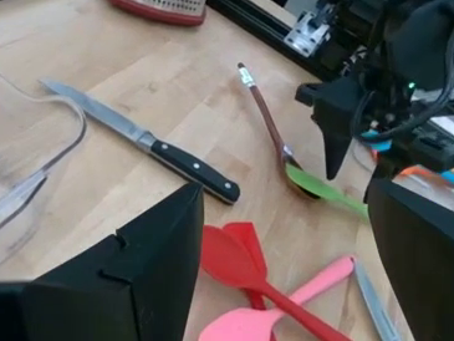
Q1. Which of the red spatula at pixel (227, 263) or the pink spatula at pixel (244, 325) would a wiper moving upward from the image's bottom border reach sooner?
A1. The pink spatula

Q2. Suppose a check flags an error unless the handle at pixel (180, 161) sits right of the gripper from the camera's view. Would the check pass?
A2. No

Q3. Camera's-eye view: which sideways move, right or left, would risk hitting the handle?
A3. Left

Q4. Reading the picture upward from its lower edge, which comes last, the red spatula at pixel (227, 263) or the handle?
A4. The handle

